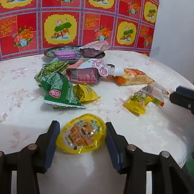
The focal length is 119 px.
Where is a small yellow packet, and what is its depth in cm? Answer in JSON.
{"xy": [86, 92], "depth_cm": 16.2}
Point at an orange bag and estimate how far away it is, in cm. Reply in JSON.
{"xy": [134, 76], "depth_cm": 21.1}
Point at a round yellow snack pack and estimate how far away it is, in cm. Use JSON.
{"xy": [82, 133], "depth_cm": 10.4}
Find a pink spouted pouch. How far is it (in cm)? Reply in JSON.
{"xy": [86, 72], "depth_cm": 19.2}
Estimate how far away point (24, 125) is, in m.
0.126
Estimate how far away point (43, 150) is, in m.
0.074
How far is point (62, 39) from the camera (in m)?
0.378
